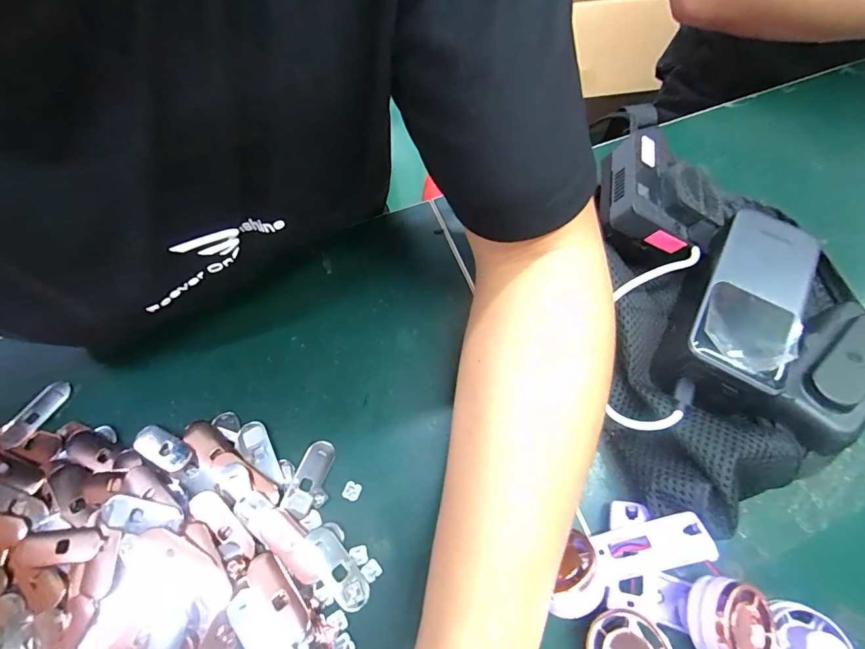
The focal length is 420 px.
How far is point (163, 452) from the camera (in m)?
0.274
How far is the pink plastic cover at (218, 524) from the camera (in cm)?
25.1
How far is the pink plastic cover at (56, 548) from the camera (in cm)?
24.7
